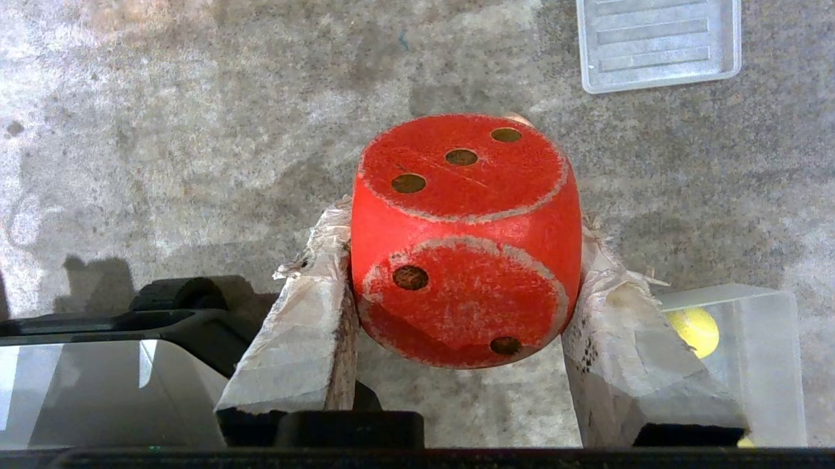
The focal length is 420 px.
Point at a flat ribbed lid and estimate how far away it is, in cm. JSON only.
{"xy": [659, 42], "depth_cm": 51.0}
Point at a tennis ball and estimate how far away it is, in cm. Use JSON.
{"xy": [695, 329], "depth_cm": 49.6}
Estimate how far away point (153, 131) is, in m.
0.57
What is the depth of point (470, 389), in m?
0.59
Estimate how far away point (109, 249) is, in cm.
59.8
